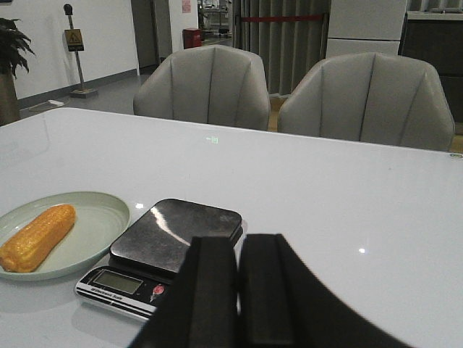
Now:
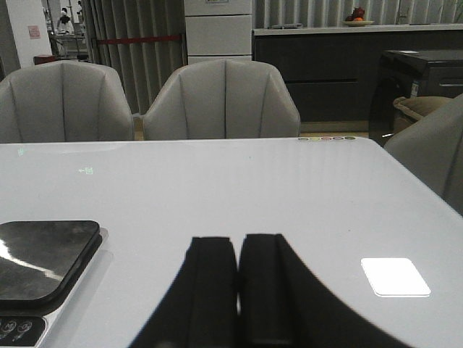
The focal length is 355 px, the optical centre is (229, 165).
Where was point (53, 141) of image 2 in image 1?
[197, 118]
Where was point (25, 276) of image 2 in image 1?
[184, 253]
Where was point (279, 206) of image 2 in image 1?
[420, 233]
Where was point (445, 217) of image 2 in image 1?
out of view
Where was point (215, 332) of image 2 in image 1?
on the gripper
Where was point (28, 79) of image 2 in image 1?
[185, 60]
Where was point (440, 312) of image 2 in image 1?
out of view
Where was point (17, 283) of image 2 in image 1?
[177, 257]
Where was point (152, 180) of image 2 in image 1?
[285, 177]
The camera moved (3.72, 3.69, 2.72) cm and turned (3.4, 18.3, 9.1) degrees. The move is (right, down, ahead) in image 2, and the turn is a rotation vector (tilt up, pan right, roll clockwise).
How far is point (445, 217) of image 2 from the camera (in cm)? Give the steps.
Same point in image 1: out of view, so can't triangulate
Depth ≈ 51.3 cm
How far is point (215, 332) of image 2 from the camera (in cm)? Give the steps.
Same point in image 1: it moves with the camera, so can't triangulate
Depth ≈ 7.0 cm
